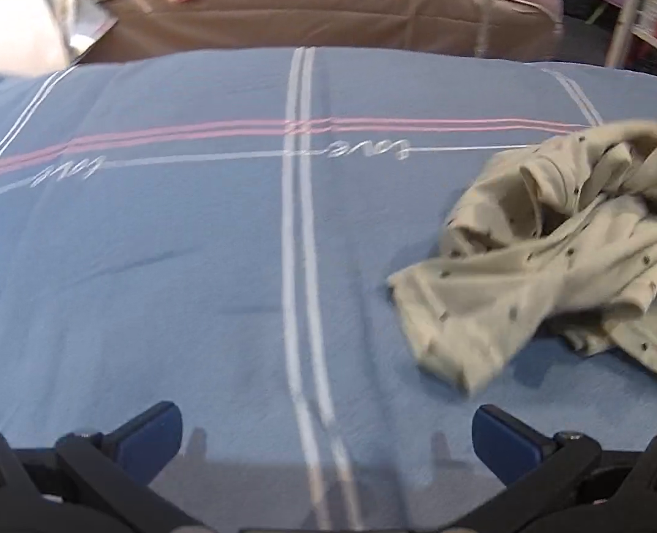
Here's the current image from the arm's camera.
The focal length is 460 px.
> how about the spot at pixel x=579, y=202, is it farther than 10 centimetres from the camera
Yes.
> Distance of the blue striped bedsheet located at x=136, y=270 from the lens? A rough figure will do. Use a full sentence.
The blue striped bedsheet located at x=136, y=270 lies at roughly 26 centimetres from the camera.
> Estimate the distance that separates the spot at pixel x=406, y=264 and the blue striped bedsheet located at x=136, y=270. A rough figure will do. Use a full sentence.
distance from the spot at pixel x=406, y=264 to the blue striped bedsheet located at x=136, y=270 is roughly 16 centimetres
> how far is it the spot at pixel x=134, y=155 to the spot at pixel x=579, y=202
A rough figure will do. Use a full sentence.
Measured in 3D, the distance from the spot at pixel x=134, y=155 to the spot at pixel x=579, y=202 is 32 centimetres.
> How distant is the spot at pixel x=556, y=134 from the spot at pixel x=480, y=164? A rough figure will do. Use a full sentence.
The Euclidean distance from the spot at pixel x=480, y=164 to the spot at pixel x=556, y=134 measures 11 centimetres.
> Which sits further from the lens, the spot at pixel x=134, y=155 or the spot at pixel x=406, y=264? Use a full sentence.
Looking at the spot at pixel x=406, y=264 and the spot at pixel x=134, y=155, the one further back is the spot at pixel x=134, y=155.
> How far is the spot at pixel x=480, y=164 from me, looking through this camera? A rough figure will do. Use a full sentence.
Relative to the camera, the spot at pixel x=480, y=164 sits at a depth of 33 centimetres.
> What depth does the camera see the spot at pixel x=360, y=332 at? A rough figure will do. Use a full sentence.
The estimated depth of the spot at pixel x=360, y=332 from the camera is 22 centimetres.
